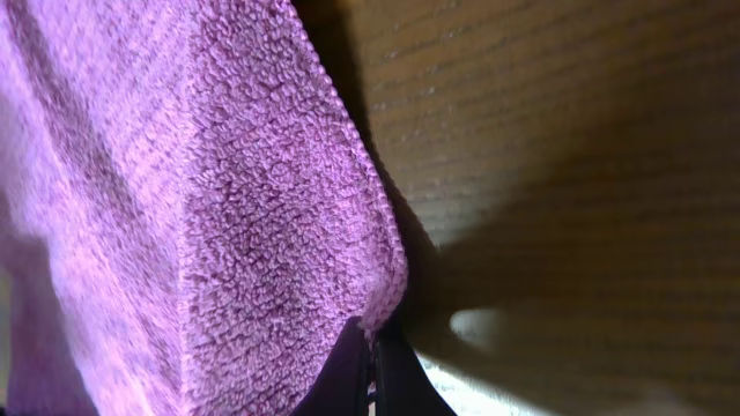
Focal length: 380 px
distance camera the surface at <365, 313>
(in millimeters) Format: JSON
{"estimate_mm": 98}
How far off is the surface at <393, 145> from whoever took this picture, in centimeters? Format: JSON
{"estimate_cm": 9}
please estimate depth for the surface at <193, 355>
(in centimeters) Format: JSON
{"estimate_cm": 12}
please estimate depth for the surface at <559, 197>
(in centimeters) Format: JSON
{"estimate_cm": 7}
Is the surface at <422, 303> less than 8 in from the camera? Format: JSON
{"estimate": true}
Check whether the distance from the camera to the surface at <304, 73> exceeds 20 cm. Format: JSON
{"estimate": false}
